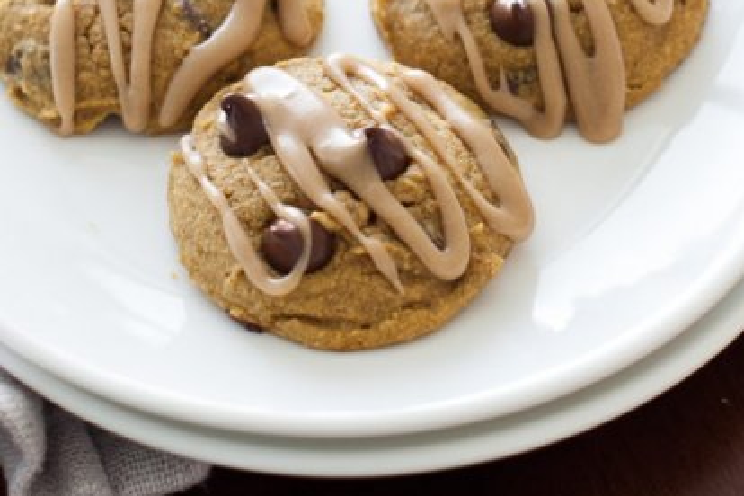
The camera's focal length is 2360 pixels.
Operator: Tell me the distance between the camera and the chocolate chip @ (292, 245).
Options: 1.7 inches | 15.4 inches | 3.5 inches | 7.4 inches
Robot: 15.4 inches
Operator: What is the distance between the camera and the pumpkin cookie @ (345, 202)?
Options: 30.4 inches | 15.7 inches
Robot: 15.7 inches
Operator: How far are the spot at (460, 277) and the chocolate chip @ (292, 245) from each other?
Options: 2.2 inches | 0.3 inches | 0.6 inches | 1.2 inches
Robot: 1.2 inches
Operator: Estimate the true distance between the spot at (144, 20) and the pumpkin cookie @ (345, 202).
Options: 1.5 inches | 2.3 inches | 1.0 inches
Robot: 2.3 inches
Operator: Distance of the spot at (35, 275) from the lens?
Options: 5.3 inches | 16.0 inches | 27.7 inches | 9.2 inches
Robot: 16.0 inches
